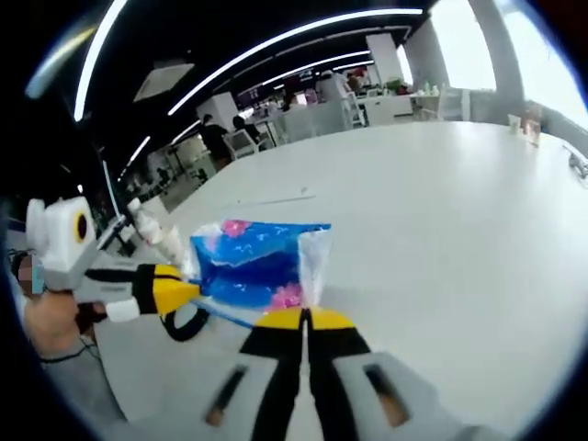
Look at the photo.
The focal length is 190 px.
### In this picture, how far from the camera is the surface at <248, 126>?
8.5 ft.

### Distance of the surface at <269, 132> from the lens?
11.1 ft.

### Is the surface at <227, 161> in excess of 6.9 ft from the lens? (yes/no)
Yes.

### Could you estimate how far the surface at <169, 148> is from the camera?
14.2 ft.

